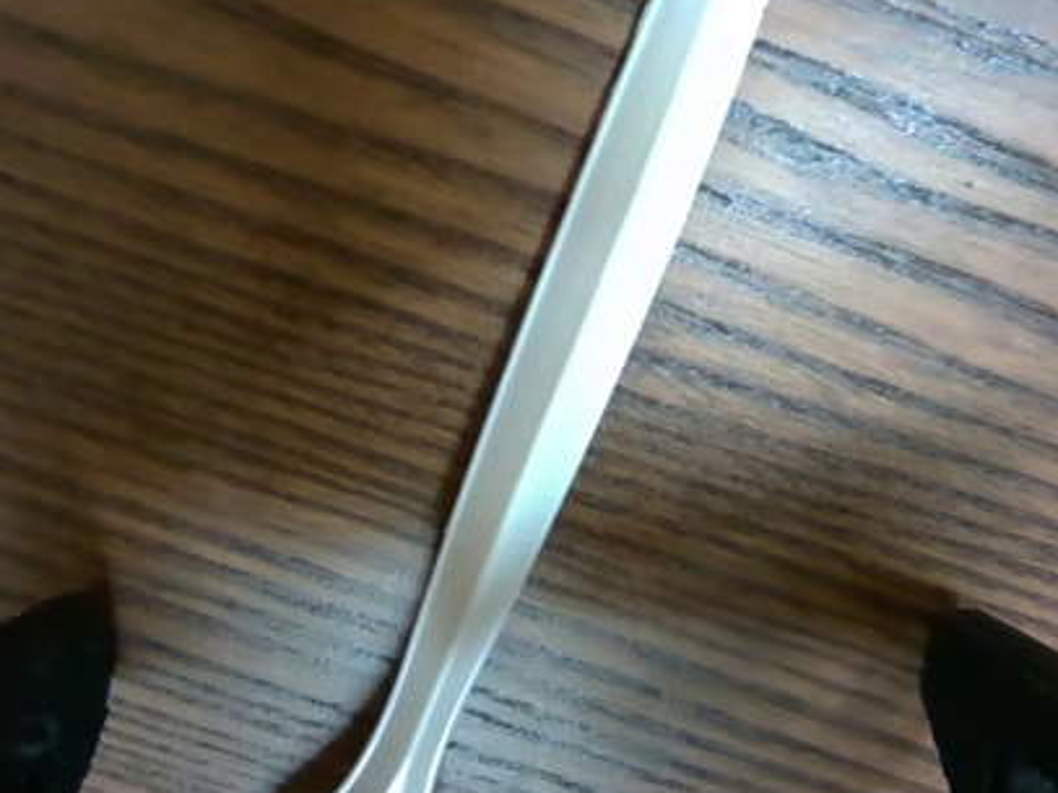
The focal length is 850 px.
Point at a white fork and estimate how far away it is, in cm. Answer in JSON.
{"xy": [684, 61], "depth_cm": 7.9}
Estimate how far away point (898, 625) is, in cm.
9.5
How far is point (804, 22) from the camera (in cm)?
7.9
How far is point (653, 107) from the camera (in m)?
0.080
